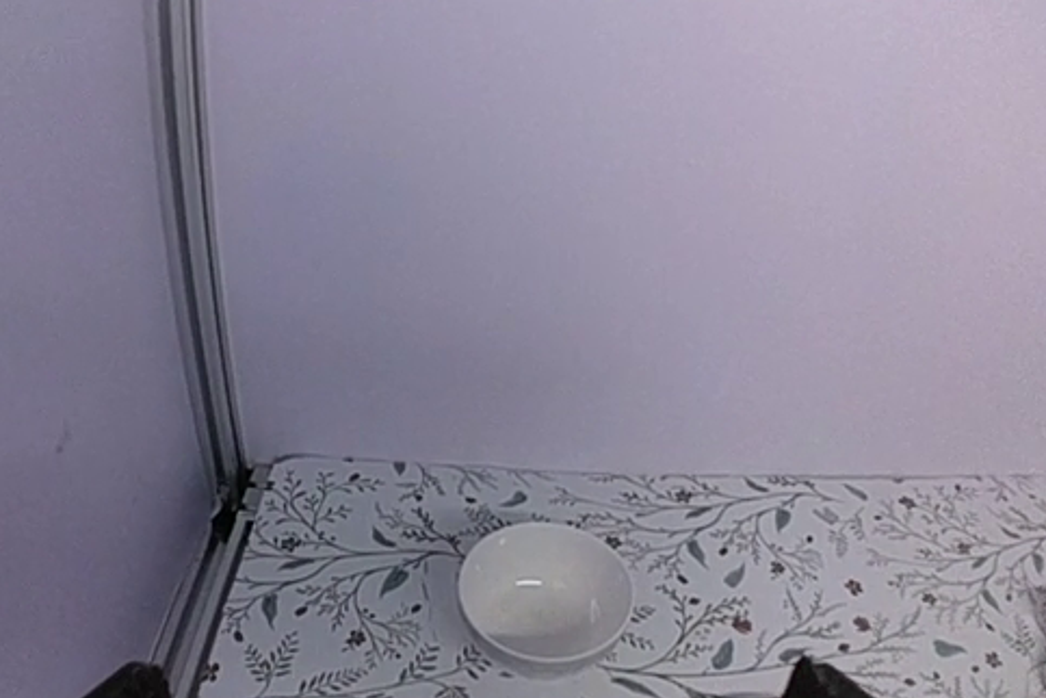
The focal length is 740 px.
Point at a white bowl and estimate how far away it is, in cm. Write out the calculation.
Pixel: (546, 592)
Opposite edges: (460, 598), (631, 598)
Span in pixels = 631 − 460 = 171 px
Physical span ≈ 11.4 cm
Distance from the camera = focal length × physical span / span in pixels = 740 × 11.4 / 171 = 49.3 cm
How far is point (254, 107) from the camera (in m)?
0.49
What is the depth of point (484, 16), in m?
0.45
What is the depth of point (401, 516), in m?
0.59
